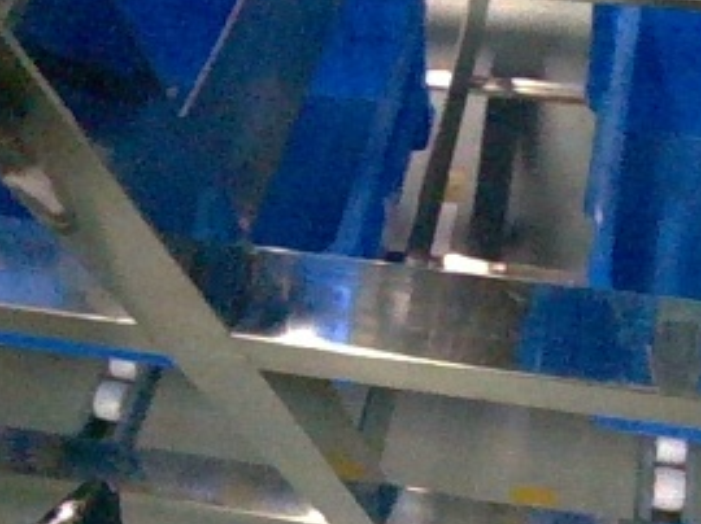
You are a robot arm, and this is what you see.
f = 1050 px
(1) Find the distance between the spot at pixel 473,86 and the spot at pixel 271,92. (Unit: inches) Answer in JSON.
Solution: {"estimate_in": 23.5}
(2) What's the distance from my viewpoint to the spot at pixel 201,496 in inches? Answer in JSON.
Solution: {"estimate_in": 30.5}
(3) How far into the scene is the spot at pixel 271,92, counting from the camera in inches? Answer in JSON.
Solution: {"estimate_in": 17.9}
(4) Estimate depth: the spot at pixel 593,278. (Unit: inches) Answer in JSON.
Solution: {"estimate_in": 26.3}
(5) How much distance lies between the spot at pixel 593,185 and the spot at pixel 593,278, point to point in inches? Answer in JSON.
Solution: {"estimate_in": 3.6}
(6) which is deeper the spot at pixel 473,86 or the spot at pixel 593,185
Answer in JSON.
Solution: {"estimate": "spot at pixel 473,86"}
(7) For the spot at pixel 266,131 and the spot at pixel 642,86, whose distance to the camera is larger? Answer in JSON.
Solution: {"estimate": "spot at pixel 642,86"}
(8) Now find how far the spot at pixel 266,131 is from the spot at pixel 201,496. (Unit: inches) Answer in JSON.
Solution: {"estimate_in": 15.7}
